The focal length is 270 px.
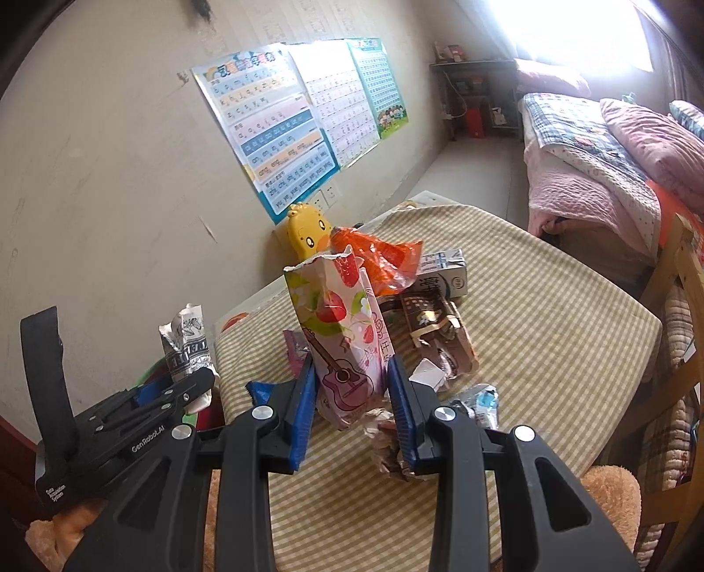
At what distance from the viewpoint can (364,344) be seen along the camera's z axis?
10.8cm

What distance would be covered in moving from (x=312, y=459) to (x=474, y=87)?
2.692 meters

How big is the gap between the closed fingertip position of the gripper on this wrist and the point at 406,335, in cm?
21.0

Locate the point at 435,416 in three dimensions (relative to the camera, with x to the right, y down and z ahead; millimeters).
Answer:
(24, 34, 71)

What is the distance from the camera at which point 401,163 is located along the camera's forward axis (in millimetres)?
1390

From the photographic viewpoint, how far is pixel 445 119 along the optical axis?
1.837 meters

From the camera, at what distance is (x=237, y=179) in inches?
26.52

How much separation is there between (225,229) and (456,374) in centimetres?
68.9

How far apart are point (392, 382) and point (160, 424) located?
0.431 feet

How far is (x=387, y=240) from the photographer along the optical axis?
18.58 inches

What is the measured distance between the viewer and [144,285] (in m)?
0.520

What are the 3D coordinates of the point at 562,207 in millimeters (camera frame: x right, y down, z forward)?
(353, -151, 333)

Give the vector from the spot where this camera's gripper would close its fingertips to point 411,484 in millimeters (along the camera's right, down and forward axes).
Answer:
(54, 140, 78)

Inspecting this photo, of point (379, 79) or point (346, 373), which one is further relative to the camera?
point (379, 79)

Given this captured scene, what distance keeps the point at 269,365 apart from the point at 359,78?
1.279 m

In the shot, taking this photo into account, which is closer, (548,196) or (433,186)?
(548,196)

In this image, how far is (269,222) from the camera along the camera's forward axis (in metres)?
0.805

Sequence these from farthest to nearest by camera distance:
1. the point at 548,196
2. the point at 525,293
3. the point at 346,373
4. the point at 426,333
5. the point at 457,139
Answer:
the point at 457,139 → the point at 548,196 → the point at 525,293 → the point at 426,333 → the point at 346,373

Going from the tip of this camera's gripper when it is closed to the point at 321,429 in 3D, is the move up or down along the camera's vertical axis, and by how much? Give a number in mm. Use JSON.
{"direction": "down", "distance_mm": 111}

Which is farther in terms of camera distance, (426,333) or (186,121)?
(186,121)

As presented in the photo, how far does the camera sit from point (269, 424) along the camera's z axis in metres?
0.071

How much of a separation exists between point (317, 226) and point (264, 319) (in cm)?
51.4

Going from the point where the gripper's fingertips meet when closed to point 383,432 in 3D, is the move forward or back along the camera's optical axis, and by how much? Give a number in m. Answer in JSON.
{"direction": "forward", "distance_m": 0.082}

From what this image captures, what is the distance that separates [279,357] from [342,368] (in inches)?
11.54

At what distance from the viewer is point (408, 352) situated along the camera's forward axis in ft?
1.022

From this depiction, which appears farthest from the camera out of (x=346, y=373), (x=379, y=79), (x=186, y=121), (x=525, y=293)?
(x=379, y=79)

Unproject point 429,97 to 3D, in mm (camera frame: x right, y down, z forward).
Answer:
(583, -1516, 1575)
